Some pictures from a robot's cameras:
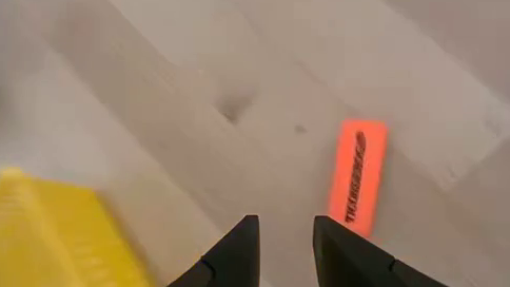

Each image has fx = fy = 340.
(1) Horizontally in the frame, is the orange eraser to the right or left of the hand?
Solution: right
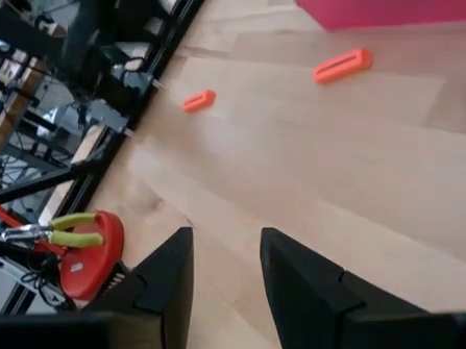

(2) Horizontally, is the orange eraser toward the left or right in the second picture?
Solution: right
